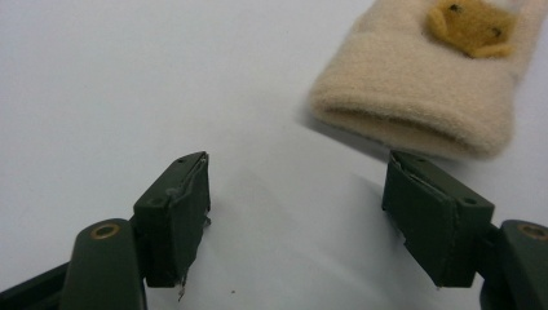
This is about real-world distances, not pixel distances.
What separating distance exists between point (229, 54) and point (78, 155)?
0.093 m

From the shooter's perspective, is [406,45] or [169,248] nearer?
[169,248]

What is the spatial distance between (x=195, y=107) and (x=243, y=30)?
6.6 cm

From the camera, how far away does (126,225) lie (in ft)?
0.212

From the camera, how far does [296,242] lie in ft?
0.348

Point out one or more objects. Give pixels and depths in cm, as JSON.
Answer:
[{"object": "cream knitted glove", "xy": [419, 102], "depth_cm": 10.5}]

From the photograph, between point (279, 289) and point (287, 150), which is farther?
point (287, 150)

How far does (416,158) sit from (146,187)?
10.4cm

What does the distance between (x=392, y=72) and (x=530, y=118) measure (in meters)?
0.079

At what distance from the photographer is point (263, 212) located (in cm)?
11.2

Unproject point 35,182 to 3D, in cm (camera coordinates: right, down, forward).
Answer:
(-10.2, 1.2, 11.9)

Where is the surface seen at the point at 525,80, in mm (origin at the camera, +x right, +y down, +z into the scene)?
(132, -39, 146)

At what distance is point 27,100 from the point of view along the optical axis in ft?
0.472

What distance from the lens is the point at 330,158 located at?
4.92 inches

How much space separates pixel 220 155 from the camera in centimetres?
12.6

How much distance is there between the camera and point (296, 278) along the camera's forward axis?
99 millimetres

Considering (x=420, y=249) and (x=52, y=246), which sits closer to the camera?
(x=420, y=249)

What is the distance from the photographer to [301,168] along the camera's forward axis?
12.2 centimetres
